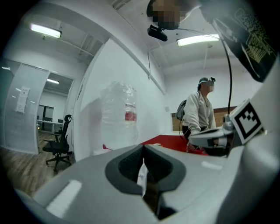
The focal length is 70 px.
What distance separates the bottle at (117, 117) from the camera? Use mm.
Roughly 354 millimeters from the viewpoint.

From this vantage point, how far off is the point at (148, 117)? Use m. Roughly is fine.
Depth: 1.17 meters.

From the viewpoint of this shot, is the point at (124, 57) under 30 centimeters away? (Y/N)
N.

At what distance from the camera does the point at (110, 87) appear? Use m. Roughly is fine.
Roughly 0.37 meters from the viewpoint.

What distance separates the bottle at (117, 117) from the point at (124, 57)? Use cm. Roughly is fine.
Around 92 centimeters.

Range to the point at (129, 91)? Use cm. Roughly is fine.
42 centimeters or so.

